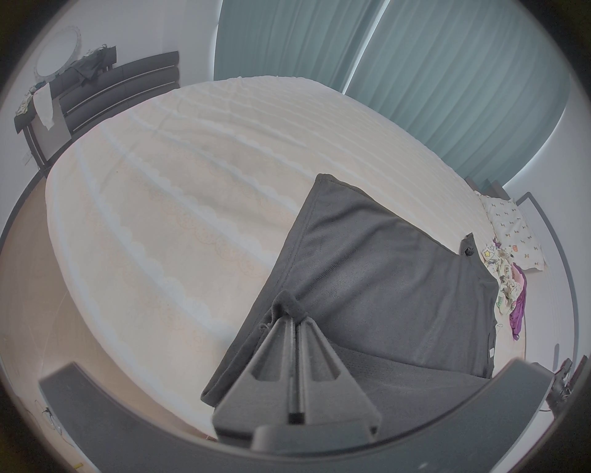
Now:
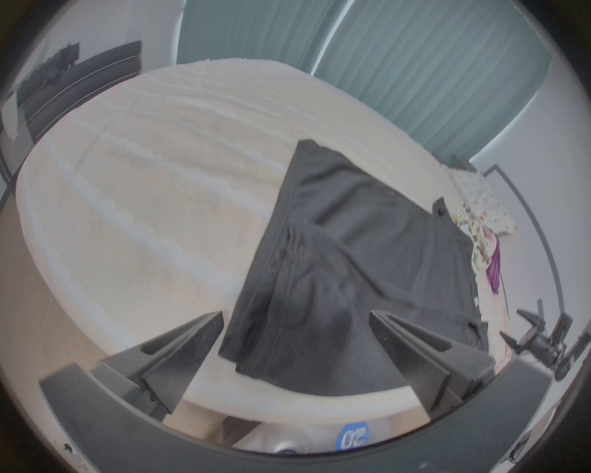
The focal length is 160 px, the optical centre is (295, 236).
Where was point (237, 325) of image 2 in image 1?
[222, 372]
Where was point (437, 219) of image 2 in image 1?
[463, 261]
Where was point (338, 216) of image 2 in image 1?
[347, 267]
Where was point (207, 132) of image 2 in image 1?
[224, 163]
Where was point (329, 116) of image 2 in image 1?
[356, 142]
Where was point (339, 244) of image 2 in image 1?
[342, 301]
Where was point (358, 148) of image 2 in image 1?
[384, 180]
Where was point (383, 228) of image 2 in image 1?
[397, 280]
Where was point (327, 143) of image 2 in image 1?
[349, 176]
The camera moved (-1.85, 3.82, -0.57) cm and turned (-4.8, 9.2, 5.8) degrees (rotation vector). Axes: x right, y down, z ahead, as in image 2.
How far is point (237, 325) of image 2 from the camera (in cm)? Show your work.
Match in image 1: (222, 372)
Lens distortion: too large to triangulate
Estimated depth: about 9.9 cm
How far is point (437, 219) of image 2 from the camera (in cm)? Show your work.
Match in image 1: (463, 261)
Lens distortion: too large to triangulate
Estimated depth: about 32.0 cm
